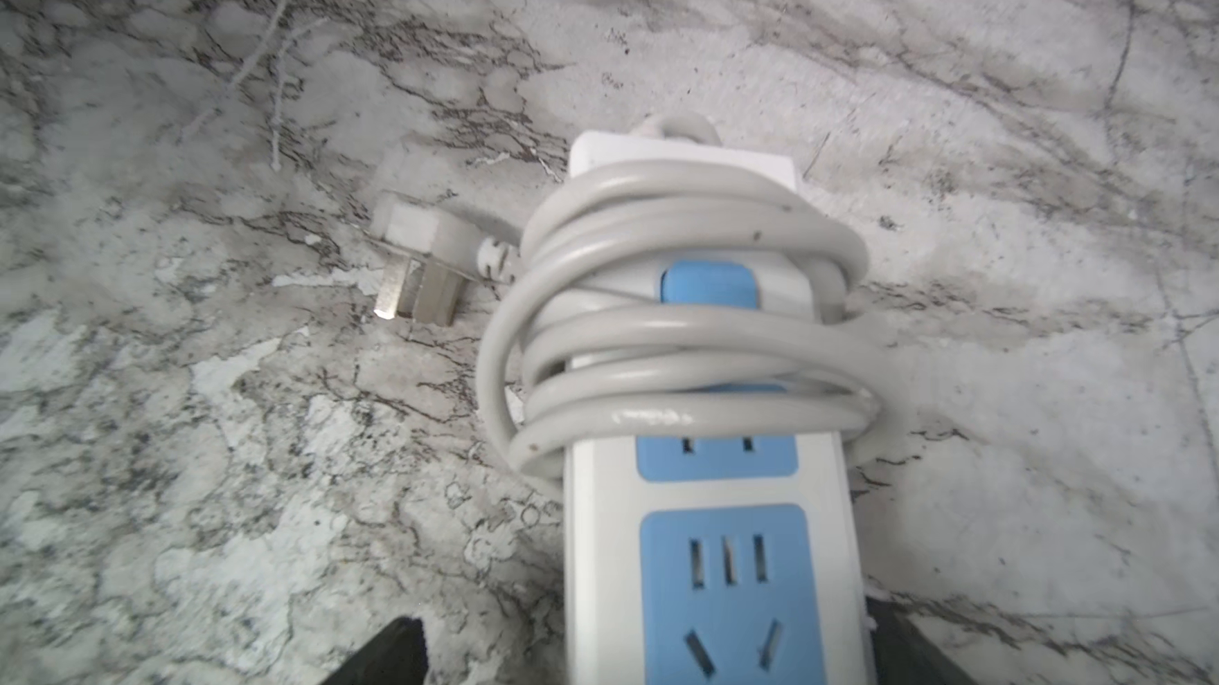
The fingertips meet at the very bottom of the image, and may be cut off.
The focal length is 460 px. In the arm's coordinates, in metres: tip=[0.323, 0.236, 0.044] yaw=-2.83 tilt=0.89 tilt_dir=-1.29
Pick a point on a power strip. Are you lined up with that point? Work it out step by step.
Power strip: at (722, 679)
Going straight down, the gripper lands at: (651, 648)
Gap right in the picture ≈ 0.012 m
Gap up in the picture ≈ -0.003 m
Picture right, in the arm's axes = (cos(yaw), sin(yaw)) = (cos(-2.83), sin(-2.83)) = (-0.952, -0.307)
Picture up, in the arm's axes = (-sin(yaw), cos(yaw)) = (0.307, -0.952)
Move = gap right * picture right + gap up * picture up = 0.012 * (-0.952, -0.307) + (-0.003) * (0.307, -0.952) = (-0.012, -0.001) m
New position = tip + move = (0.323, 0.236) + (-0.012, -0.001) = (0.311, 0.235) m
Distance to move = sqrt((-0.012)^2 + (-0.001)^2) = 0.012 m
Lined up (within 0.02 m)? 0.012 < 0.02, so yes
